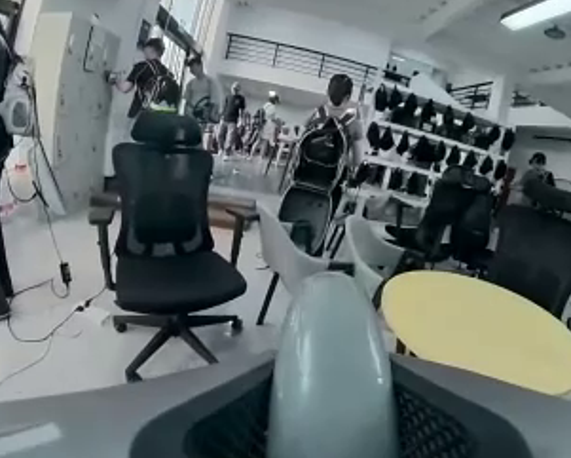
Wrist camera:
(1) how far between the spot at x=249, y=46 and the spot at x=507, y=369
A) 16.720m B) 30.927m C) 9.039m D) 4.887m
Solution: C)
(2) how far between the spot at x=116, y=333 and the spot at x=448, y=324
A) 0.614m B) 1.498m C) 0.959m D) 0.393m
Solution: B)
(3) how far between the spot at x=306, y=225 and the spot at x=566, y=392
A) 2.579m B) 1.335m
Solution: B)
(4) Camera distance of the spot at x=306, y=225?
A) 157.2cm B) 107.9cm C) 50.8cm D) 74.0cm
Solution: A)
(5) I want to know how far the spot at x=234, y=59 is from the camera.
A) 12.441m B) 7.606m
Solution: B)
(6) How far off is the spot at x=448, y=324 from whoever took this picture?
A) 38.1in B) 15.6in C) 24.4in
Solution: C)
